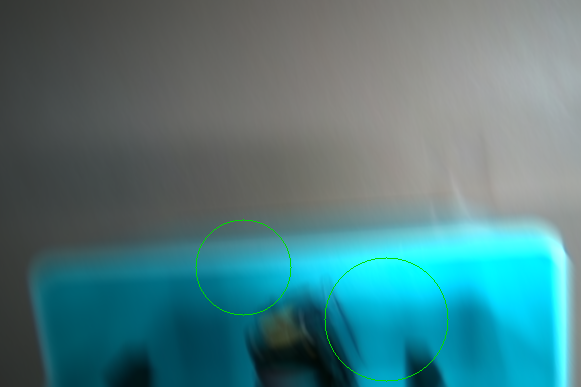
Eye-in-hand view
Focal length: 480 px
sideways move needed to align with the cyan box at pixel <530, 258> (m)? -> right by 0.074
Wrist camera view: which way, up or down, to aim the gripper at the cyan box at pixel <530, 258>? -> up
